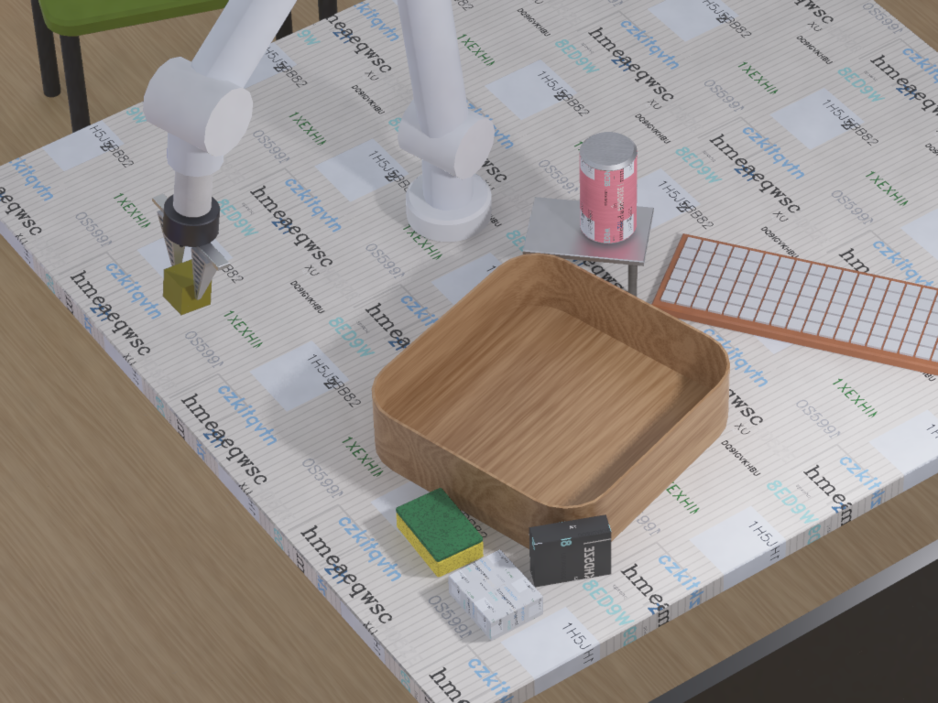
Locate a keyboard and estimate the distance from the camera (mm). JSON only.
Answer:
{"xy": [802, 303], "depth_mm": 4271}

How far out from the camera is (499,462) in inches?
162.29

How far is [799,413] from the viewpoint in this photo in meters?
4.169

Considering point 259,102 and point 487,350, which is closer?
point 487,350

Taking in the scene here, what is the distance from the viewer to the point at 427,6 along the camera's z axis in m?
4.119

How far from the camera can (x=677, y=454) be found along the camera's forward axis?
407.5 cm

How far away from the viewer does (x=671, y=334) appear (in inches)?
164.60

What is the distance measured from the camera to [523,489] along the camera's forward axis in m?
4.093

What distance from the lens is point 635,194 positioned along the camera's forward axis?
166.83 inches

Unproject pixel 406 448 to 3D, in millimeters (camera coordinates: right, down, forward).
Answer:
(-69, 108, 4076)

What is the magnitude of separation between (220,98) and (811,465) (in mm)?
813

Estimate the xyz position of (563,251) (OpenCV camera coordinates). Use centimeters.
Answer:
(11.0, -11.6, 426.3)

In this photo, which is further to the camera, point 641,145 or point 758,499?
point 641,145

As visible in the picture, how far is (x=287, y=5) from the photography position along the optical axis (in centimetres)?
385.0

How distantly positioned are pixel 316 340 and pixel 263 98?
43.6cm

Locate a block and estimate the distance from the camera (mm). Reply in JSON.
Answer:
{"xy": [183, 288], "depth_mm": 3972}

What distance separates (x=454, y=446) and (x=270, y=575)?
1022 millimetres

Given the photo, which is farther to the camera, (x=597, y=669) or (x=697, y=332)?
(x=597, y=669)

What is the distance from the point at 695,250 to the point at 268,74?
62.7 centimetres
